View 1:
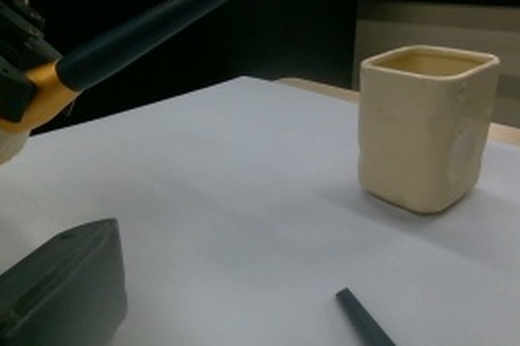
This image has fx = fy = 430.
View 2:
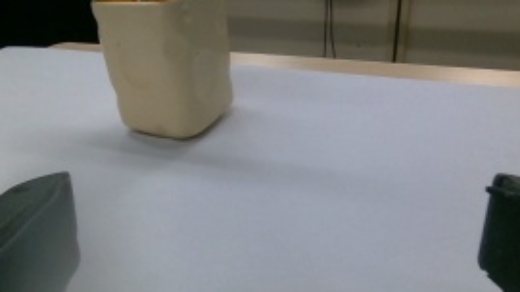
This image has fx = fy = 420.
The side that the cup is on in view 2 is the left.
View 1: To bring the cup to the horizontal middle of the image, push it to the left.
